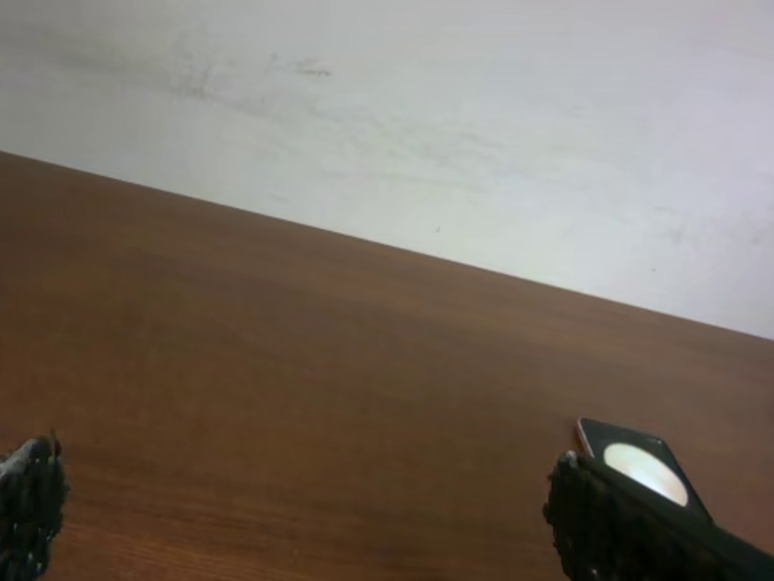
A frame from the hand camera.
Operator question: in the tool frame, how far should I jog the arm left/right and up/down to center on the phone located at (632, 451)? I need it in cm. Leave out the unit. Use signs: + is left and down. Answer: (-23.6, 20.5)
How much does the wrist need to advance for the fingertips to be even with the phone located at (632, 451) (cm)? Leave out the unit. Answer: 22.6
